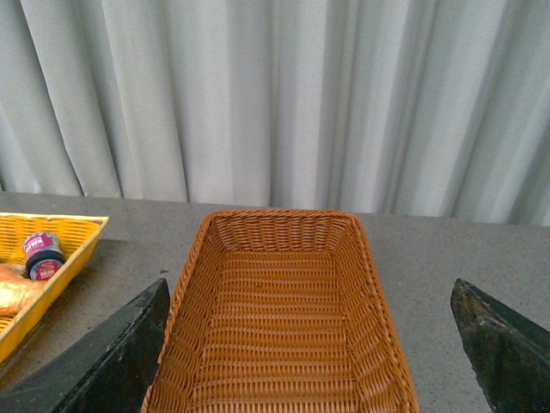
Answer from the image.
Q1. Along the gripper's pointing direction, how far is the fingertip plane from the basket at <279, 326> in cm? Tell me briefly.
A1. 22.2 cm or so.

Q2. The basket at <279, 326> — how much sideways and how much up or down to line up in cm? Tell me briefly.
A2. 0.3 cm to the left and 27.0 cm down, then it's aligned.

